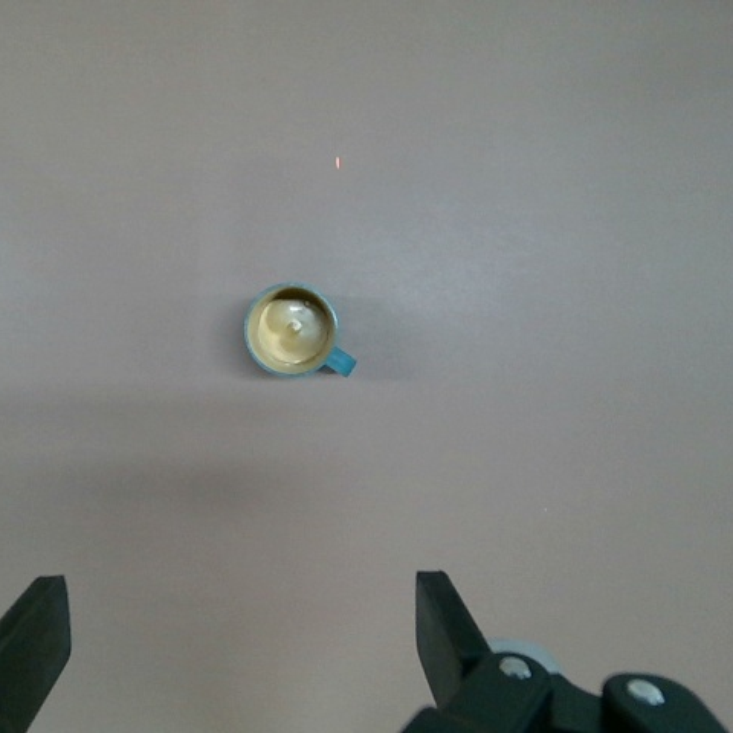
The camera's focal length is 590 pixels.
Q: Would the hand remain short of the cup following a 0.8 m forward move along its axis? Return JSON.
A: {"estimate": false}
Q: With a tolerance of 0.03 m, is the gripper pointed at the cup? Return JSON.
A: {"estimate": false}
